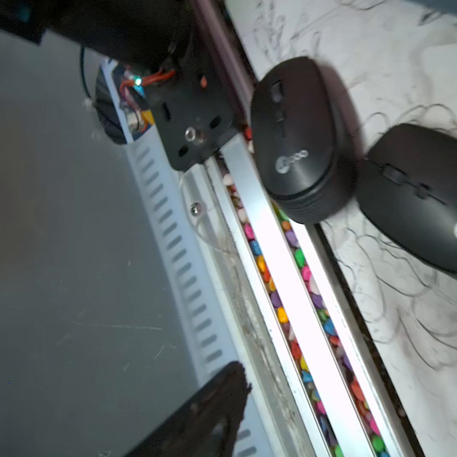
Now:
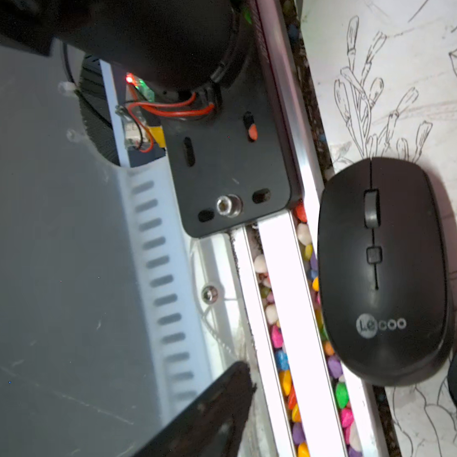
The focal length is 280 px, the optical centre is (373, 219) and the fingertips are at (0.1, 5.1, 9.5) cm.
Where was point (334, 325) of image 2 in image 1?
[265, 177]
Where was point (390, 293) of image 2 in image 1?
[293, 136]
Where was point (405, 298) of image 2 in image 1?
[304, 136]
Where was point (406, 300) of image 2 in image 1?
[304, 137]
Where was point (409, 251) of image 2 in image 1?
[302, 107]
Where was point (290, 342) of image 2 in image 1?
[257, 229]
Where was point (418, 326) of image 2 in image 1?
[314, 150]
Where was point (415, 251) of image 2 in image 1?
[306, 106]
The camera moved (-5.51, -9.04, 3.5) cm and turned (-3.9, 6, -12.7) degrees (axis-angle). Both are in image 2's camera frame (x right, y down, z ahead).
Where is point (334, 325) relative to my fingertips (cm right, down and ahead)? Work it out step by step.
Match in image 1: (265, 177)
Lens distortion: small
Corrected for the turn = (265, 177) rotated by (3.9, -6, 12.7) degrees = (243, 127)
Shift in y = 127 - 325 = -198 px
Pixels from centre = 127 - 219 = -92 px
Depth = (focal length * move down - pixels from centre * move ahead) / shift = (280 * (-9.04) - (-92) * 3.5) / (-198) = (-2531.2 - (-322)) / (-198) = -2209.2 / (-198) = 11.2 cm
Right of the camera ~ -1.6 cm
Down from the camera ~ 3.9 cm
Offset = (right, down, depth) - fingertips = (-1.6, 3.9, 11.2) - (0.1, 5.1, 9.5) = (-1.7, -1.2, 1.7) cm
Between the fingers? no
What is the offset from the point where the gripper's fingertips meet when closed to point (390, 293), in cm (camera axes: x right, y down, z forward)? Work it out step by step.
Match in image 1: (293, 136)
Lens distortion: small
Corrected for the turn = (293, 136) rotated by (3.9, -6, 12.7) degrees = (282, 92)
Shift in y = 92 - 293 = -201 px
Pixels from centre = 92 - 219 = -127 px
Depth = (focal length * move down - pixels from centre * move ahead) / shift = (280 * (-9.04) - (-127) * 3.5) / (-201) = (-2531.2 - (-444.5)) / (-201) = -2086.7 / (-201) = 10.4 cm
Right of the camera ~ 0.6 cm
Down from the camera ~ 2.6 cm
Offset = (right, down, depth) - fingertips = (0.6, 2.6, 10.4) - (0.1, 5.1, 9.5) = (0.5, -2.5, 0.9) cm
Between the fingers? no
